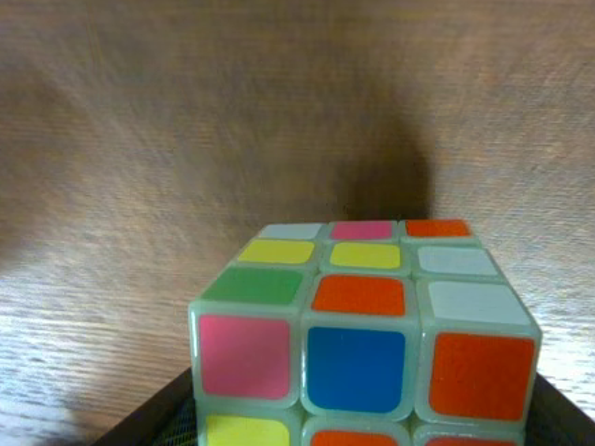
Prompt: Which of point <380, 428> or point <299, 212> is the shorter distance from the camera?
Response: point <380, 428>

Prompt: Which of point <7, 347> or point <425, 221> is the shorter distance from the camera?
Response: point <425, 221>

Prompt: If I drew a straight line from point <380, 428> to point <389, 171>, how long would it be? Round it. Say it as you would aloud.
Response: three inches

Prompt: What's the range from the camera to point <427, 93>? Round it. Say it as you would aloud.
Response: five inches

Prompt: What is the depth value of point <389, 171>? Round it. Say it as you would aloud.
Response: five inches

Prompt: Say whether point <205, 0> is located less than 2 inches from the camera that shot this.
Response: no

